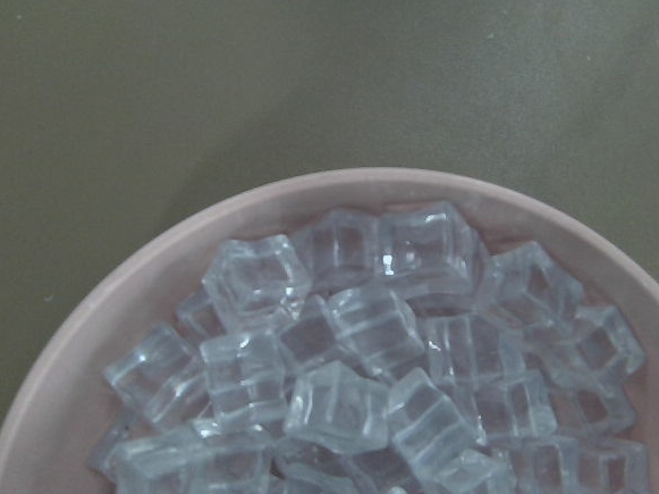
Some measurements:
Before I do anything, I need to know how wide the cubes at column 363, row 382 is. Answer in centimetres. approx. 3.1 centimetres
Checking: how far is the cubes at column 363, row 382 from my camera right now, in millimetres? approx. 163 millimetres
